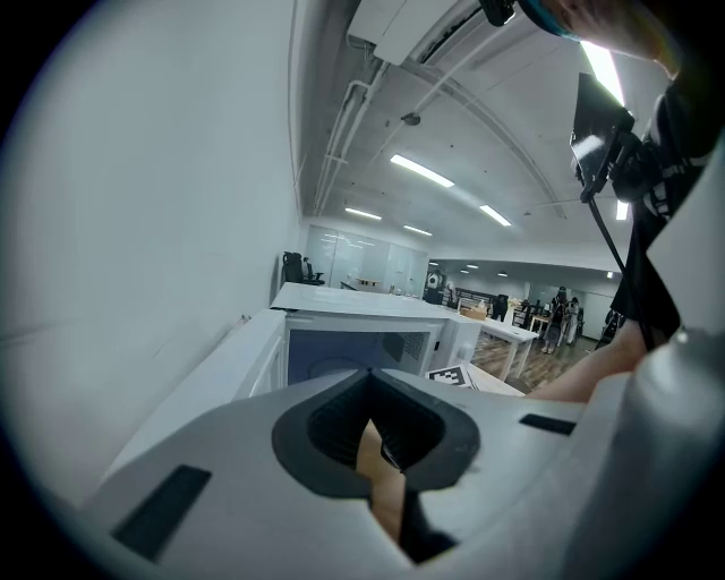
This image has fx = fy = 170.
### How far away does the microwave at [364, 313] sit from the point where this was shot in centimetres? Round it. Digits only.
28

### Let me know how far beyond point [206, 300] point [505, 180] sits along the viewing direction. Report lengths in centimetres. Round it. Digits only.
216

### I want to know how far point [436, 323] is from the camera. Report lengths in centimetres. Round it. Digits only.
35

### Depth to point [227, 167], please. Report lengths in centimetres. Round it. Digits only.
45

### Do you think point [295, 160] or point [446, 239] is closer to the camera?
point [295, 160]

### depth of point [492, 201]
Report lengths in centimetres. Round it. Digits only.
365

### How distant is point [227, 167] from the microwave at [364, 313] in centimetres? Round it. Digits only.
73

### Distance, point [505, 180] to point [295, 160] in centimetres? Round it. Digits only.
403

